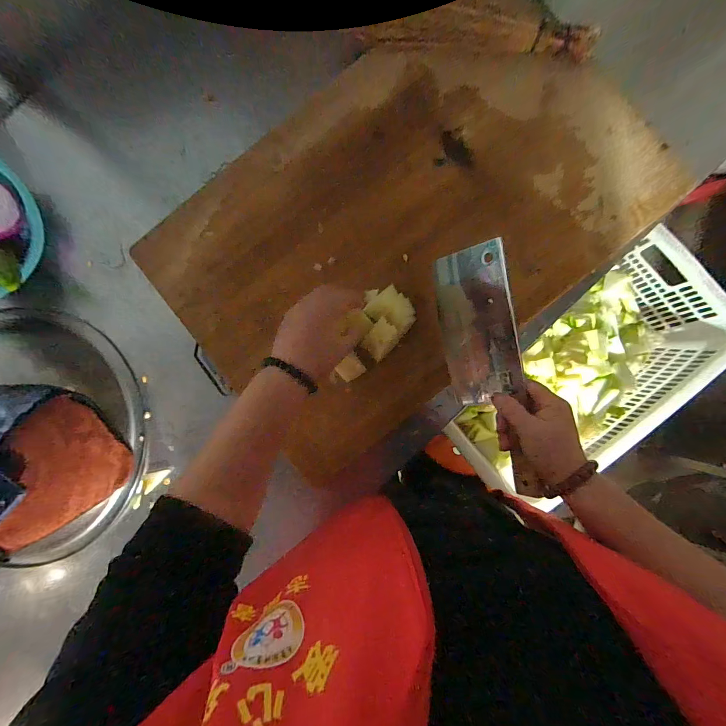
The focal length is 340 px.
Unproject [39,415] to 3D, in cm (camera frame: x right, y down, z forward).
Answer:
(-38.6, 6.2, 40.7)

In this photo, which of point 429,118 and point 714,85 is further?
point 714,85

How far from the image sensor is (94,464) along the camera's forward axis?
443 millimetres

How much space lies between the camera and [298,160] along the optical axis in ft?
1.58

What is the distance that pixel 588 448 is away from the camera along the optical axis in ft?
2.20

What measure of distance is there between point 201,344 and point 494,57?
56.1 cm

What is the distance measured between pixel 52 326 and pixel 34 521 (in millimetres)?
259

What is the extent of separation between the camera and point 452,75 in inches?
18.47

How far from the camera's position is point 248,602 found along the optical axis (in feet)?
0.71

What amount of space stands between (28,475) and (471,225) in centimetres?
62.7

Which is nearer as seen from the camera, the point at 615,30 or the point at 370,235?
the point at 370,235

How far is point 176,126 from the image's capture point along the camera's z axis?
50.3 centimetres

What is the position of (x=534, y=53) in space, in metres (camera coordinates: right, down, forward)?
(0.227, -0.411, 0.454)

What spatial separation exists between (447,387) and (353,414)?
135 millimetres

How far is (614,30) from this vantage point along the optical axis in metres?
0.67

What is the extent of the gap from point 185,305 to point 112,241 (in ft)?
0.51

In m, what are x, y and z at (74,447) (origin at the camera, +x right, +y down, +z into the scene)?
(-0.359, 0.105, 0.425)

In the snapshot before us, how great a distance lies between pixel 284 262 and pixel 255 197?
9.7cm

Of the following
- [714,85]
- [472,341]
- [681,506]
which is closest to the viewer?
[472,341]

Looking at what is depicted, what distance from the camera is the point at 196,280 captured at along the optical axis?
48.1 centimetres

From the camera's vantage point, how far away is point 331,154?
484 mm

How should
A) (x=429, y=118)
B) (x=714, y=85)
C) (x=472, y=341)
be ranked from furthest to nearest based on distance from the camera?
(x=714, y=85) → (x=429, y=118) → (x=472, y=341)

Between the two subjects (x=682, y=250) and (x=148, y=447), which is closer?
(x=148, y=447)
